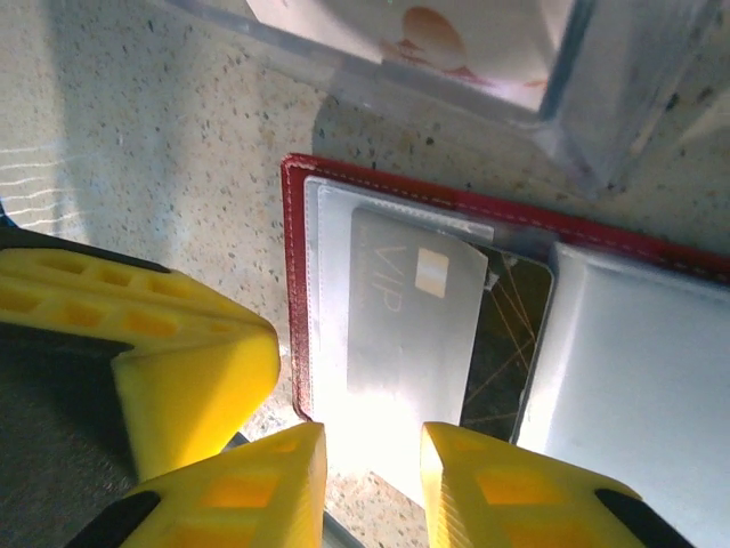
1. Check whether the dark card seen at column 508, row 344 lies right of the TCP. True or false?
True
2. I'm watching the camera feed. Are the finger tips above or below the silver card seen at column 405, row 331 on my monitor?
Below
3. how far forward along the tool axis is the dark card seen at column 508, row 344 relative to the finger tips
1.4 cm
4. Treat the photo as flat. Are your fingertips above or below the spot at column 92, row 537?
Above
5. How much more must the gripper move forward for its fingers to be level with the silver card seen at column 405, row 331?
3.2 cm
